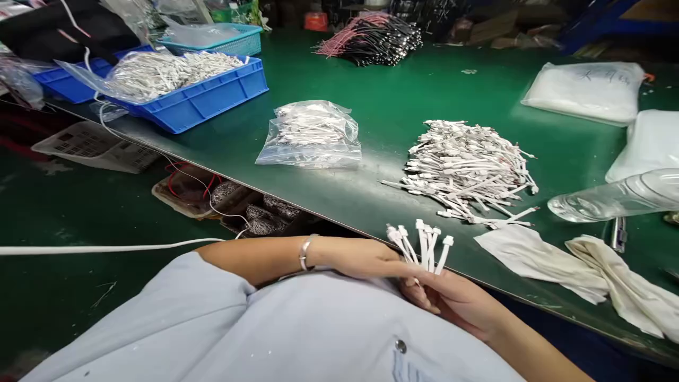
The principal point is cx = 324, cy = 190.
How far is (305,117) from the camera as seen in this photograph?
435 millimetres

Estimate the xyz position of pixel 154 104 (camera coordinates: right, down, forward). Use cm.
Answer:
(-36.5, -24.5, 36.1)

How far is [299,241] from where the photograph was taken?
0.22 meters

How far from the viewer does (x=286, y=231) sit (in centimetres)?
82.2

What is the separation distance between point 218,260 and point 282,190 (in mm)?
918

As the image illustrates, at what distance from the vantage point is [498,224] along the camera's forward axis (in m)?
0.27

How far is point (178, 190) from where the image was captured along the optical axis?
3.310 ft

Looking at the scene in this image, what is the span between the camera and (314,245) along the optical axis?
0.674 ft

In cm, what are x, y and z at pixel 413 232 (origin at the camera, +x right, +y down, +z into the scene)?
(80.7, 49.2, 149.5)

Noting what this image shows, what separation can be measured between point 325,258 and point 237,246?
0.12 m

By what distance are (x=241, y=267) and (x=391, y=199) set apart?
1.14m

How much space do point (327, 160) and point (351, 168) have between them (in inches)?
2.27

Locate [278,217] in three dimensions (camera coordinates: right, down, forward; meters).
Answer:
(-0.240, 0.194, 0.905)

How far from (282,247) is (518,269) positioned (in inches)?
13.15

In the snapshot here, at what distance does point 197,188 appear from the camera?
1030 millimetres

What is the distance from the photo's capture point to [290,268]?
206mm

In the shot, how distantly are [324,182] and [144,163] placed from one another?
153.3 cm

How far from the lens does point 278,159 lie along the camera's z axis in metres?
0.37
